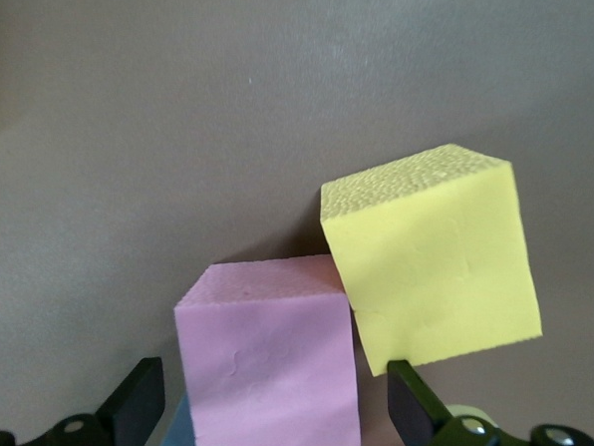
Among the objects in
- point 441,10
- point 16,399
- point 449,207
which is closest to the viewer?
point 449,207

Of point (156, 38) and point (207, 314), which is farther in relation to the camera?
point (156, 38)

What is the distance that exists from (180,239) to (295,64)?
0.098 metres

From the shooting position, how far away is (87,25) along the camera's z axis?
0.171 metres

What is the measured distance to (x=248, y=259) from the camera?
0.619 feet

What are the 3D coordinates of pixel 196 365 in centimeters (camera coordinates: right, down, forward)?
(-3.4, 4.9, 13.3)

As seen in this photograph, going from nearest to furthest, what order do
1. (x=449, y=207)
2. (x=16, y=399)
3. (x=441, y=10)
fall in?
(x=449, y=207)
(x=441, y=10)
(x=16, y=399)

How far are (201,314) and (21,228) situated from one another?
11.7 cm

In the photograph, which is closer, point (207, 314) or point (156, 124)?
point (207, 314)

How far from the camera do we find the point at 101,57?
6.83 inches

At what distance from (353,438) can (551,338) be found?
12.9cm

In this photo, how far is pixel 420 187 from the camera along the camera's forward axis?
0.130 m

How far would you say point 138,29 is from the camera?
0.172m

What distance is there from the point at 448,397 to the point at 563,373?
6.2 cm

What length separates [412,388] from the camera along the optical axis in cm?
12.1

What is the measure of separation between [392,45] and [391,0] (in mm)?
19

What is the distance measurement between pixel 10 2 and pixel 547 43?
0.242 metres

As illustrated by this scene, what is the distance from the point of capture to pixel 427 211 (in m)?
0.126

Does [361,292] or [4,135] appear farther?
[4,135]

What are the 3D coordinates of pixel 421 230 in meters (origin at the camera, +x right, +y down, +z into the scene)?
(0.041, 0.003, 0.127)

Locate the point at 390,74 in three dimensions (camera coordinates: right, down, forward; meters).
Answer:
(0.043, -0.068, 0.176)

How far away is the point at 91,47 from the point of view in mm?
173

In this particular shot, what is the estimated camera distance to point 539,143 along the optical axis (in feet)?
0.596
